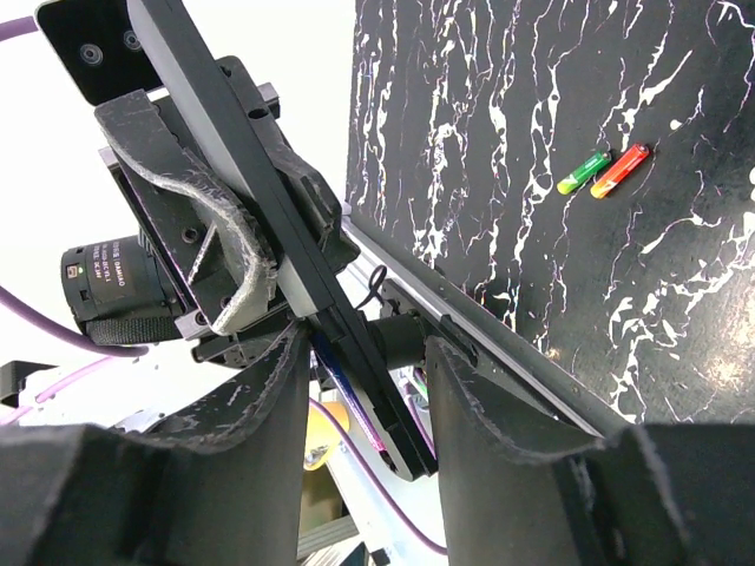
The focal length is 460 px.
| jaw tip to the red-orange battery at <638, 152> distance | 23.4 centimeters |
| sideways offset of the green battery at <602, 158> from fingertips | Right: 15.0 centimeters |
| remaining end effector advance to the green battery at <602, 158> | 18.2 centimeters |
